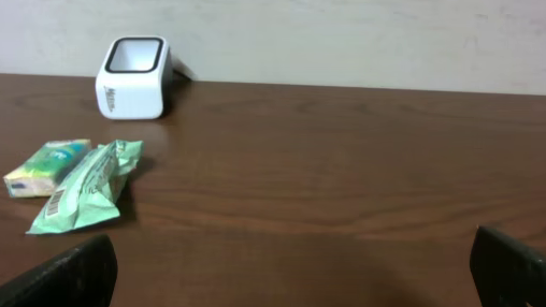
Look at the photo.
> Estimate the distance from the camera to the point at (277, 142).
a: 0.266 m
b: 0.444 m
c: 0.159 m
b
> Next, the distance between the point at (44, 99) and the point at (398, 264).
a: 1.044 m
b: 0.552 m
b
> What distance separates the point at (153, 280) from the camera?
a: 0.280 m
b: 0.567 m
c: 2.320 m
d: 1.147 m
a
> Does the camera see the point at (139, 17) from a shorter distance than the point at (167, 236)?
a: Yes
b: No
b
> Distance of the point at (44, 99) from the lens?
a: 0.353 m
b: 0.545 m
b
